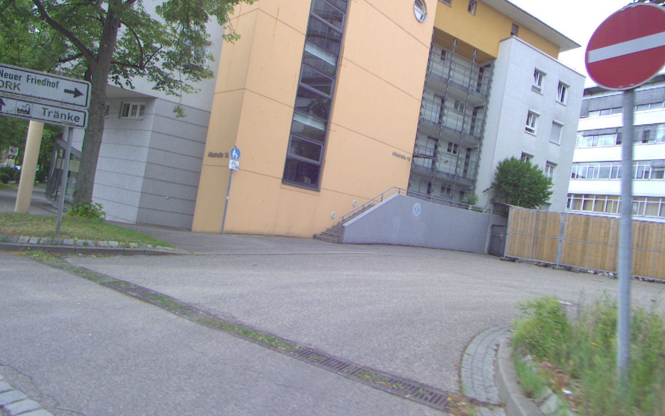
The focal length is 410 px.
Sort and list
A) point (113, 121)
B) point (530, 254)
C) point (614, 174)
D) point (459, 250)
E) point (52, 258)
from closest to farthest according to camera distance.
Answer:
point (52, 258), point (530, 254), point (113, 121), point (459, 250), point (614, 174)

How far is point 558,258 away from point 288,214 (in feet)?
35.0

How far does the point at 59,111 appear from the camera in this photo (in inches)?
308

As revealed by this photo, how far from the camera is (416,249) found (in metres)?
18.1

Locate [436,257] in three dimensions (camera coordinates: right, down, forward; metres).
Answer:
(3.84, 1.74, 15.11)

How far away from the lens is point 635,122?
2907 mm

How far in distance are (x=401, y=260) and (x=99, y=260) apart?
8.27 meters

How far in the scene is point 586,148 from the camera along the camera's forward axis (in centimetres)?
4541

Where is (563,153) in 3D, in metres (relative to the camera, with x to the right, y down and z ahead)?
(16.32, -3.70, 28.59)

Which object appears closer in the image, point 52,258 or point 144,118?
point 52,258

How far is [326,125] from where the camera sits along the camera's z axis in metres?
17.5

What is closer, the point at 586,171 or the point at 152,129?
the point at 152,129

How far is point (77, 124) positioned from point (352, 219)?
12025mm

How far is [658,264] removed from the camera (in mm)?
14188

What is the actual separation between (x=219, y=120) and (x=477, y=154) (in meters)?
18.2

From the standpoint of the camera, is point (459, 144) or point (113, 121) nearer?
point (113, 121)

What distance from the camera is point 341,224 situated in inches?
711

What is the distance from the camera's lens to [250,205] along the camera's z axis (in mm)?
15104

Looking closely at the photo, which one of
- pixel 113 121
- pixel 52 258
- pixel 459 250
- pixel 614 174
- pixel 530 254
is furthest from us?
pixel 614 174

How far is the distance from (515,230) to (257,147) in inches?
427

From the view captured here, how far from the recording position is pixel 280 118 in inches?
612

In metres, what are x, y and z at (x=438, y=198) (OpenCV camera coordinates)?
(6.49, -0.55, 24.89)

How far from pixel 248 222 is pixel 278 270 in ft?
22.8
